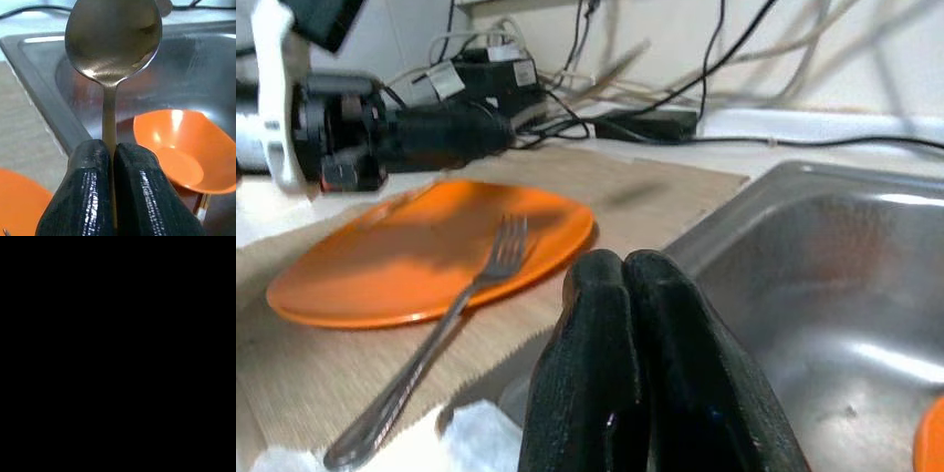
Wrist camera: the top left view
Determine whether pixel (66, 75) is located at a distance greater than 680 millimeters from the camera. no
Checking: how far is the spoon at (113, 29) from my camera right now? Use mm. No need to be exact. 130 millimeters
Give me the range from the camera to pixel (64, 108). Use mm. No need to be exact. 297 millimeters
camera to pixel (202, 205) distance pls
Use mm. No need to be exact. 484 millimeters
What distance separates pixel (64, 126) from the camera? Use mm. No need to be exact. 275 millimeters
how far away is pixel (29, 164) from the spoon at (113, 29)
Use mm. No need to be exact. 139 millimeters
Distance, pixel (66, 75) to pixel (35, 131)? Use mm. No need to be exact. 153 millimeters
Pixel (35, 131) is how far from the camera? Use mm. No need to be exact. 258 millimeters
